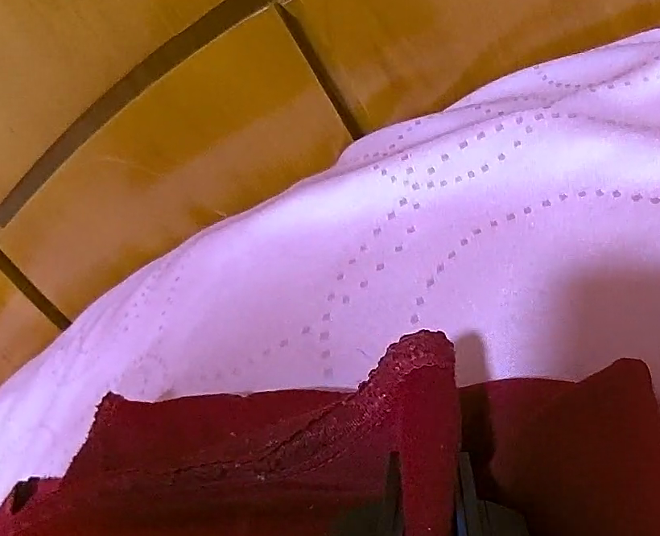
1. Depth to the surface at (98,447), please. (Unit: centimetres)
roughly 17.9 centimetres
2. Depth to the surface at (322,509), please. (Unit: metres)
roughly 0.118 metres
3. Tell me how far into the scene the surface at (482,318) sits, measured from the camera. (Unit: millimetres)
roughly 151 millimetres
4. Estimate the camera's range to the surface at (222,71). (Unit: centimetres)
roughly 35.0 centimetres
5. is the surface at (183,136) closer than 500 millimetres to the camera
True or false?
true
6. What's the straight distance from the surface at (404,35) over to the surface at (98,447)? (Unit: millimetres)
roughly 312 millimetres
